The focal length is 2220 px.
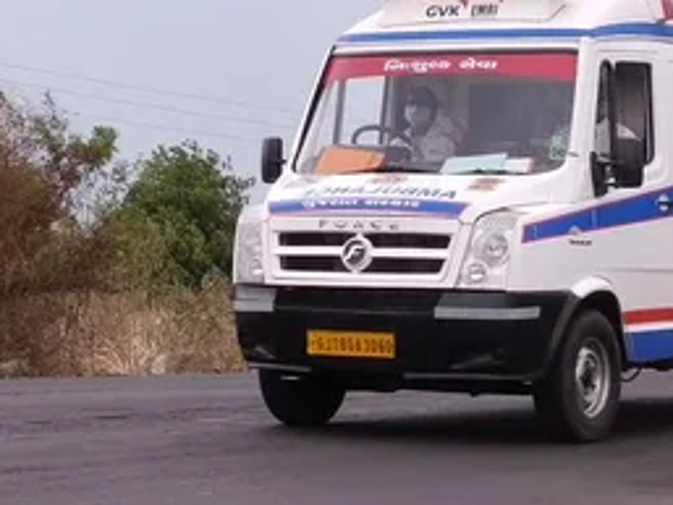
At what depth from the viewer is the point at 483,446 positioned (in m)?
14.3

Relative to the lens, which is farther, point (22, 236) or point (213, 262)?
point (213, 262)

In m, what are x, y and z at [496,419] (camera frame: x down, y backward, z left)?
(1.23, -16.35, -1.17)

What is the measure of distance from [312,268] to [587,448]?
6.91 ft

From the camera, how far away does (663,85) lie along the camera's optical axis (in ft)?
49.2

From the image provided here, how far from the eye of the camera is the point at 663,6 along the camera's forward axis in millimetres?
15286

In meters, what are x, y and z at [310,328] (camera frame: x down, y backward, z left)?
(0.47, -13.89, 0.16)

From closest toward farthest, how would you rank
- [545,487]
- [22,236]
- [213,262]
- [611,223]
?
[545,487], [611,223], [22,236], [213,262]

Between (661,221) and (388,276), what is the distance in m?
2.27

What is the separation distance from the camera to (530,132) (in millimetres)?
14182

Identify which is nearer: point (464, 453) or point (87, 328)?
point (464, 453)

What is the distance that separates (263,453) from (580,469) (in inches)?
74.0

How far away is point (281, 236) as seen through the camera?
1416cm

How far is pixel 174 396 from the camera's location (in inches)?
728

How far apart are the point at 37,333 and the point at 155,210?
18.8m

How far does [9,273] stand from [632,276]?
13487 mm

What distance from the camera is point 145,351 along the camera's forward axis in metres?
28.1

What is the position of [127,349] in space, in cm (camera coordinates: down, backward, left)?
(122, -2800, 264)

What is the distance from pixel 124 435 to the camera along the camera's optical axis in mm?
14204

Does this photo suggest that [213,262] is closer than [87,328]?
No

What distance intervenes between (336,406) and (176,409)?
165 centimetres

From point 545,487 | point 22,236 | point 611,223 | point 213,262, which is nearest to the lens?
point 545,487

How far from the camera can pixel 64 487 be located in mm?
11366
